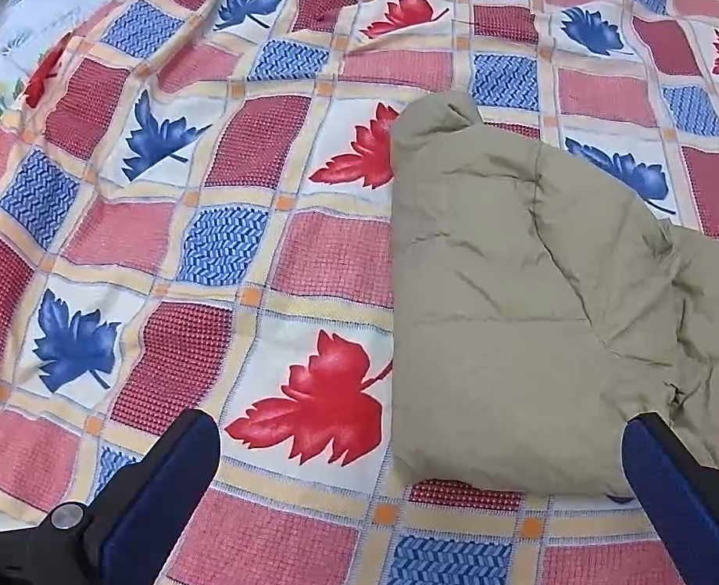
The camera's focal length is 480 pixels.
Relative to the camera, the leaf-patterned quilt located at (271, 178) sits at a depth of fifty-two centimetres.
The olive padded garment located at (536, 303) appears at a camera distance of thirty-three centimetres.
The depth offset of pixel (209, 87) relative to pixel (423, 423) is twenty-six centimetres.
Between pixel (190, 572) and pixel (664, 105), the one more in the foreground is pixel (190, 572).
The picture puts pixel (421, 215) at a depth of thirty-nine centimetres.
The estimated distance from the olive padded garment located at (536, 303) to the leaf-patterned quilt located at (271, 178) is thirty-three centimetres.
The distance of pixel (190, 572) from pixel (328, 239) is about thirty-four centimetres.
